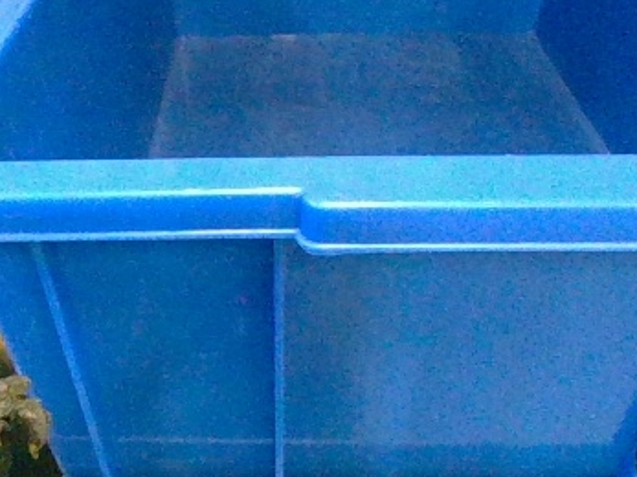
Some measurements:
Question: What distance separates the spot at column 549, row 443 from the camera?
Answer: Roughly 26.3 centimetres.

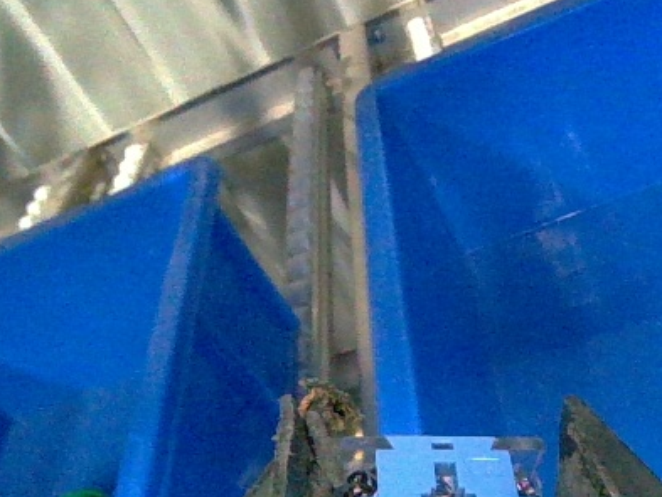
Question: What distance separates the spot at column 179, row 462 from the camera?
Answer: Roughly 35.2 centimetres.

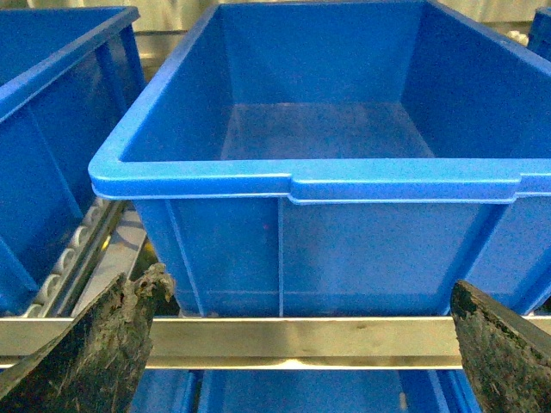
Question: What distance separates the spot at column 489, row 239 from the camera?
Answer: Roughly 20.6 centimetres.

